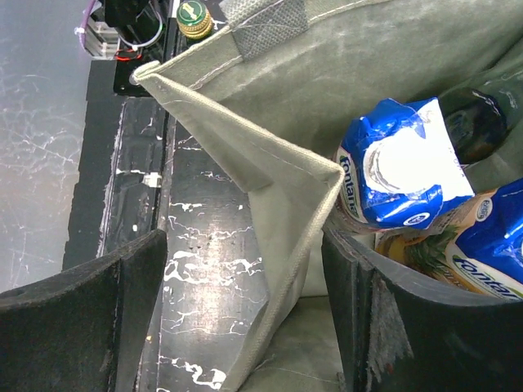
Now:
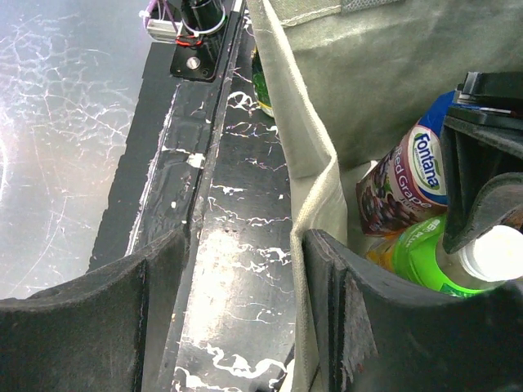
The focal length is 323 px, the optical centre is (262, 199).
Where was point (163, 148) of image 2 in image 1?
[117, 171]
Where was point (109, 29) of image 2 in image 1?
[45, 51]
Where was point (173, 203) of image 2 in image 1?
[134, 226]
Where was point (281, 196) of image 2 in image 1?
[241, 206]
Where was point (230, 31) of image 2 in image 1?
[171, 40]
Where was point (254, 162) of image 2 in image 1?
[210, 174]
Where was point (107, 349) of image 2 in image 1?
on the gripper
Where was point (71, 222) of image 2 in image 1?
[34, 258]
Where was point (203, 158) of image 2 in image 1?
[159, 177]
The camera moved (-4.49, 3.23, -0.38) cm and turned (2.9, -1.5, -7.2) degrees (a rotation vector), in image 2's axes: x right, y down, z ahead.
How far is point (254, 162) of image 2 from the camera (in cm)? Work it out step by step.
In image 1: (210, 174)
Lens distortion: small
With the camera's turn undone = (210, 174) rotated by (-2.9, 1.5, 7.2) degrees = (221, 185)
Disparity in x = 221 - 254 = -33 px
Pixels from centre = 221 - 262 = -41 px
Depth = (focal length * move right - pixels from centre * move ahead) / disparity = (323 * (-4.49) - (-41) * (-0.38)) / (-33) = (-1450.27 - 15.58) / (-33) = -1465.85 / (-33) = 44.4 cm
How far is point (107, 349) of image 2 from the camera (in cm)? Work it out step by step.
In image 1: it moves with the camera, so can't triangulate
Depth by eye: about 7.5 cm
